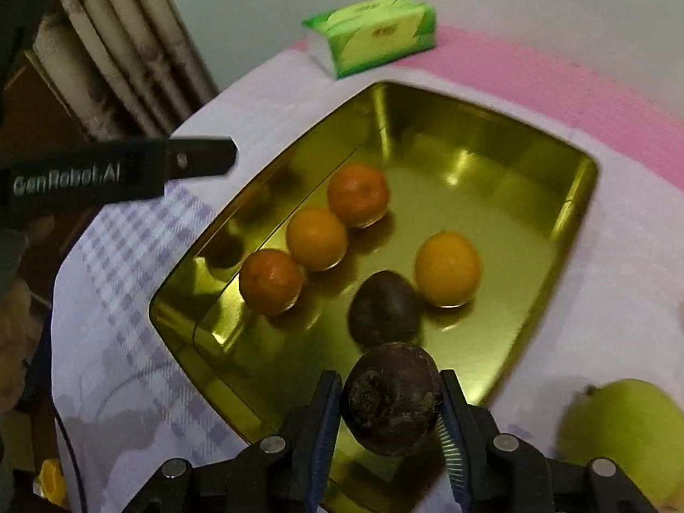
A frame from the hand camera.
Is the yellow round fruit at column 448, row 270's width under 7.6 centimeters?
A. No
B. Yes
B

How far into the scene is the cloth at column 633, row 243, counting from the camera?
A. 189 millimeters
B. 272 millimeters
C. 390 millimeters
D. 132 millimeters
A

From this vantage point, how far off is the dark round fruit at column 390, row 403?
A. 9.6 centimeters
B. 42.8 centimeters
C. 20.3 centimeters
A

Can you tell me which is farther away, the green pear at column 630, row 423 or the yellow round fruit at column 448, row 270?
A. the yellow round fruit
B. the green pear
A

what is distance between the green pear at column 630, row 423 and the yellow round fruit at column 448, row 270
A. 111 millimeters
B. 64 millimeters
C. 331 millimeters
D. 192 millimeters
A

